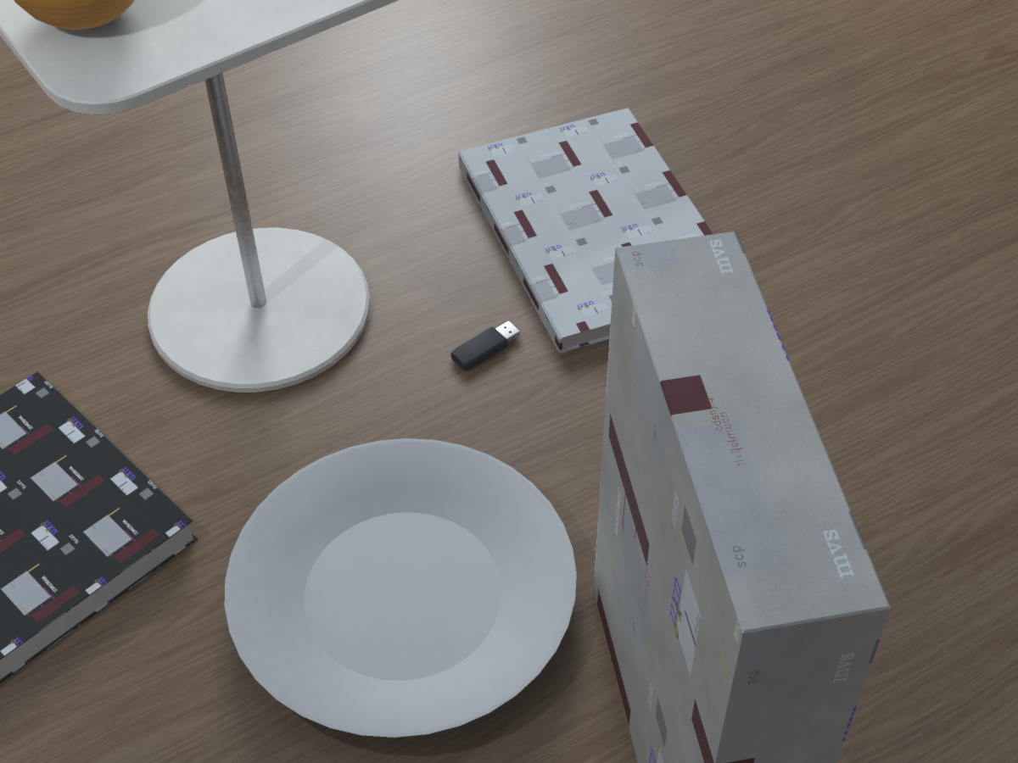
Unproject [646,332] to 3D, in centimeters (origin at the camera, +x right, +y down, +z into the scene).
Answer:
(5.7, -2.0, 61.3)

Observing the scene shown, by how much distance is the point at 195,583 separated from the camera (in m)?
0.864

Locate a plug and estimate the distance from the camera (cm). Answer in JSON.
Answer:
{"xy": [484, 346], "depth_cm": 97.1}

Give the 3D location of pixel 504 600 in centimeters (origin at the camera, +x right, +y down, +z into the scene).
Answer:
(-0.3, 12.5, 84.9)

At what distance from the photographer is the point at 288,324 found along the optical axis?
38.81 inches

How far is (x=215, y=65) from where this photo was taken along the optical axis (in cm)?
71.5

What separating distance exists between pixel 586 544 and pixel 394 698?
0.151 m

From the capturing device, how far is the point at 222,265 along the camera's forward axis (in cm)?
102.2

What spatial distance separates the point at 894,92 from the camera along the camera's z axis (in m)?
1.149

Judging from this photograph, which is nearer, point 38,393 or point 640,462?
point 640,462

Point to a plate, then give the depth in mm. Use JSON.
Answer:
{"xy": [400, 587], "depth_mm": 857}

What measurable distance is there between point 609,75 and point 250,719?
0.596 meters

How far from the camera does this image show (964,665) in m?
0.825

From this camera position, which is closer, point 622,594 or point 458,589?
point 622,594

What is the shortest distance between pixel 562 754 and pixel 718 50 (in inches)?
24.48

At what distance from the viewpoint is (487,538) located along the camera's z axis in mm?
876

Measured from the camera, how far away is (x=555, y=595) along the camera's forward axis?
837mm

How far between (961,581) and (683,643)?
30.1cm

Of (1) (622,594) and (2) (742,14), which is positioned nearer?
(1) (622,594)
